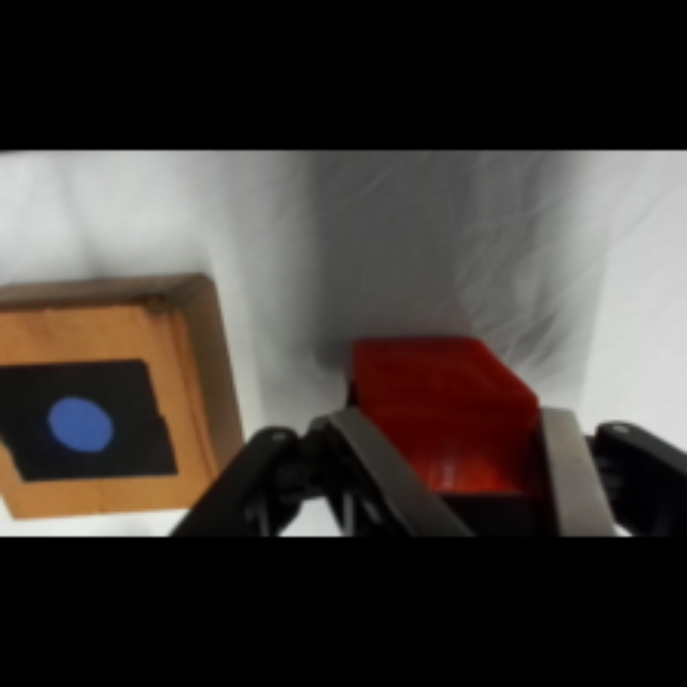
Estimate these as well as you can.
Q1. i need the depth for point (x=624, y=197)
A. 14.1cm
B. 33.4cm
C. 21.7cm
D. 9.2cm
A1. A

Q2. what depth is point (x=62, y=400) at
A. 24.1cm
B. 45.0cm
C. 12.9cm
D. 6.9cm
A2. C

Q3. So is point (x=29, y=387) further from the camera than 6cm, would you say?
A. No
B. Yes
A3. B

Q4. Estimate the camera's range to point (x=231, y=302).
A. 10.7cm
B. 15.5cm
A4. B

